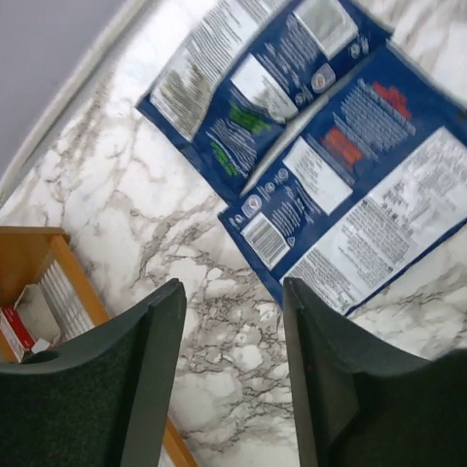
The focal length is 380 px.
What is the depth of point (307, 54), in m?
0.275
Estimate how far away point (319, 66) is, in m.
0.278
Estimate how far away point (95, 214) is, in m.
0.433
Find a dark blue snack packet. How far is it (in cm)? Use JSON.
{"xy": [260, 58], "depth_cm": 28.1}
